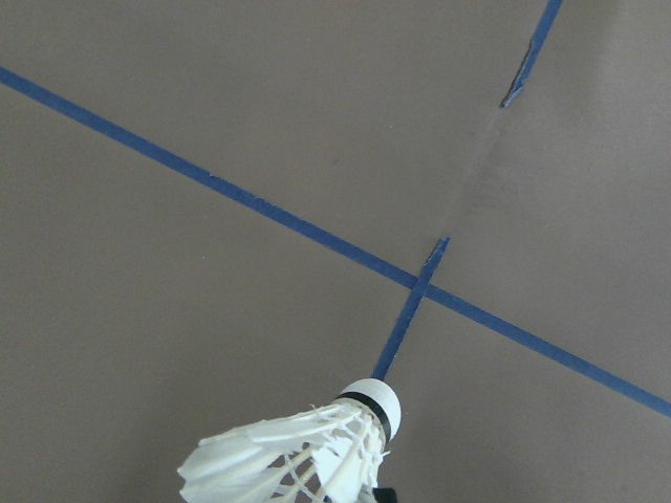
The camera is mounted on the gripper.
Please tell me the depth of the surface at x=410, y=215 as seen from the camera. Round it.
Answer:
36 cm.
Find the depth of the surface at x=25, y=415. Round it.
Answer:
34 cm.
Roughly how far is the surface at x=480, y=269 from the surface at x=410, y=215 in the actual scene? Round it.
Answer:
7 cm.
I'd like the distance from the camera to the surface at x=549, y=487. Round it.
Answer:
36 cm.
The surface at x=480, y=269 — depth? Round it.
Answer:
36 cm.
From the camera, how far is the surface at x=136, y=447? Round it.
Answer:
34 cm.
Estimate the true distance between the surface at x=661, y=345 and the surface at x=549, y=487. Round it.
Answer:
14 cm.
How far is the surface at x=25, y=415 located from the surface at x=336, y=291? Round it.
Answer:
23 cm.
